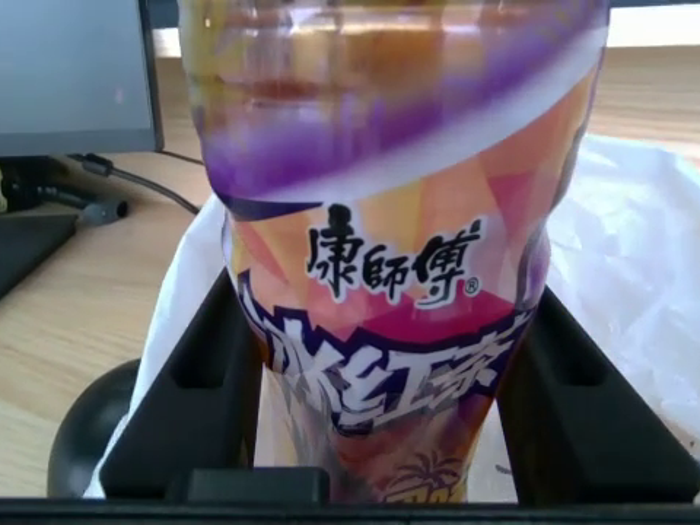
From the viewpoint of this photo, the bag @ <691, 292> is 188mm away.
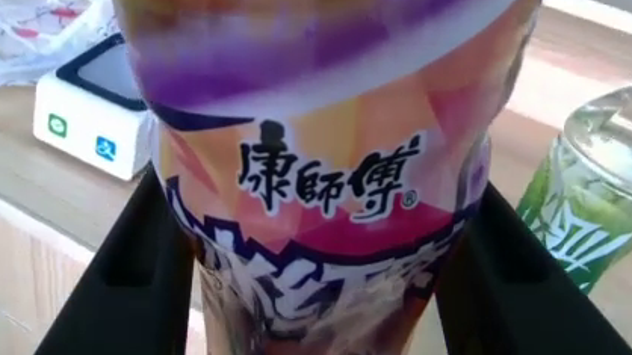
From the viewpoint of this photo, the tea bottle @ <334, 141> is 66mm away.
